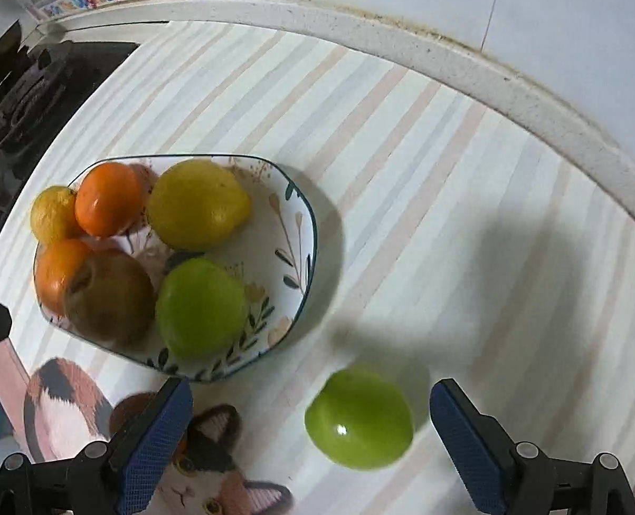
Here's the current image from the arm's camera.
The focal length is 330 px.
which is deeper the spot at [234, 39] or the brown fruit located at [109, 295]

spot at [234, 39]

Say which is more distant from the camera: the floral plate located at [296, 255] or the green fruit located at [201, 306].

floral plate

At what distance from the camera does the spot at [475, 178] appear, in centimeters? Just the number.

22.9

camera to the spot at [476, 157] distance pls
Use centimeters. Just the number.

23.4

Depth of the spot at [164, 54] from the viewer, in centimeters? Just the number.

33.4

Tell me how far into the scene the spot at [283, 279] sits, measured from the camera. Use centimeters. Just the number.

20.8

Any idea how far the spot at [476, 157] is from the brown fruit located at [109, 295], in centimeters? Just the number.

28.3

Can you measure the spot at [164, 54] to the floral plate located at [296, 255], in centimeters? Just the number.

35.4

